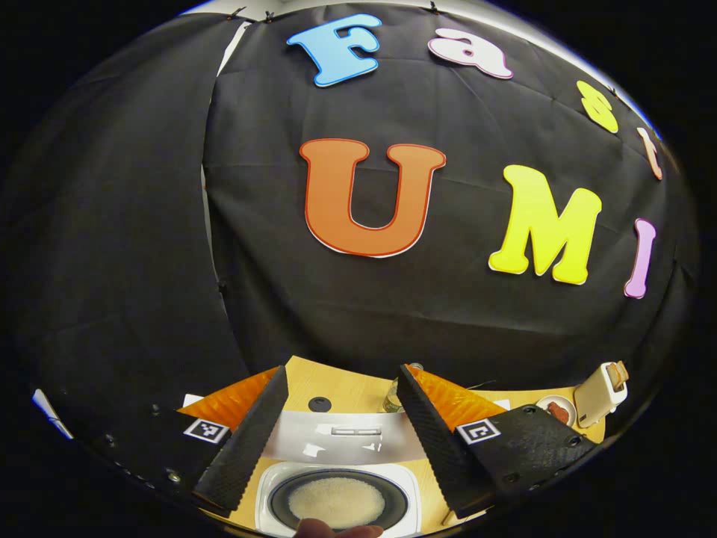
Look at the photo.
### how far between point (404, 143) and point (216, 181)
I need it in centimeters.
From point (404, 143) to point (216, 181) it is 43.4 centimetres.

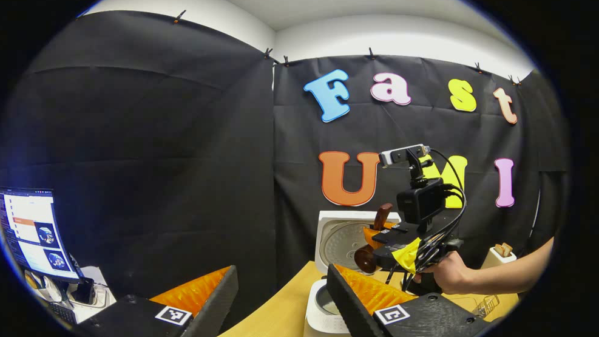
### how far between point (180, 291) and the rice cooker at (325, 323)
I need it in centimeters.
From point (180, 291) to the rice cooker at (325, 323) it is 31.4 centimetres.

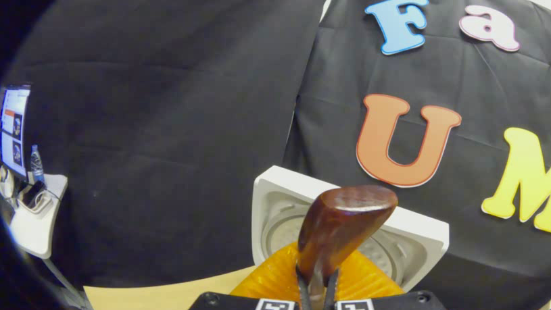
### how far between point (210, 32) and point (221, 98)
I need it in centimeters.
From point (210, 32) to point (221, 98) it is 34.7 centimetres.

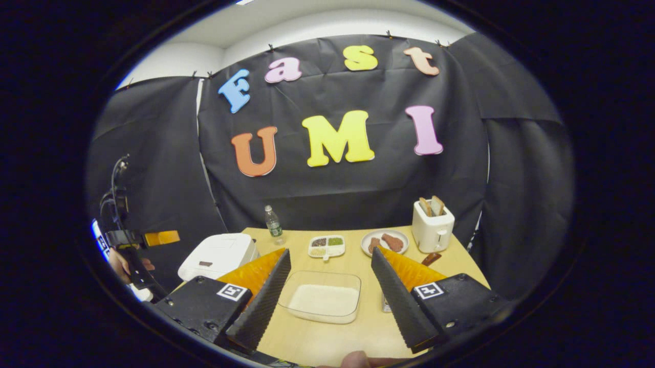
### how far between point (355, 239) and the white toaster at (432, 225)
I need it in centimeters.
From point (355, 239) to the white toaster at (432, 225) it is 37.1 centimetres.

